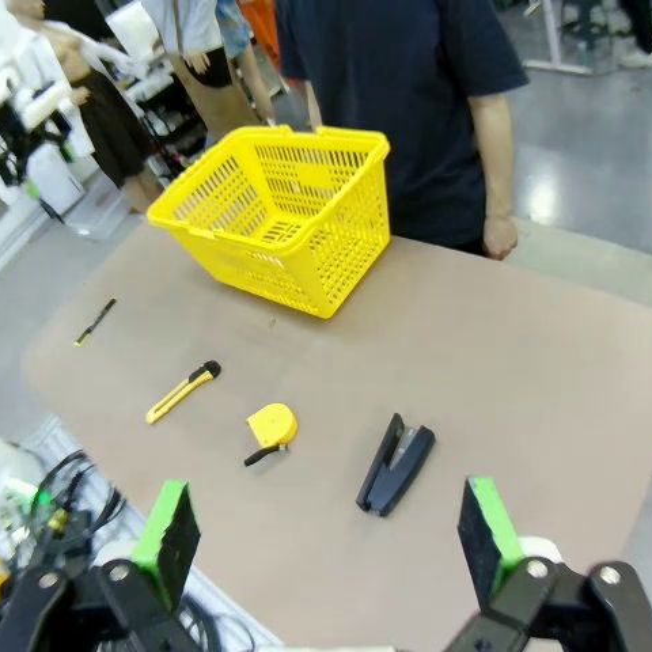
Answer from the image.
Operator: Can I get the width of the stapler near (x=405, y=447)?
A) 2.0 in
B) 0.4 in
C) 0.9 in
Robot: A)
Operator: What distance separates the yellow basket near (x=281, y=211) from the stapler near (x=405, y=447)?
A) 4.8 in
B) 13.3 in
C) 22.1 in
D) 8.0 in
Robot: C)
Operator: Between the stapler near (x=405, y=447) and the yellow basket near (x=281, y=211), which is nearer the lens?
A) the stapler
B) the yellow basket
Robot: A)
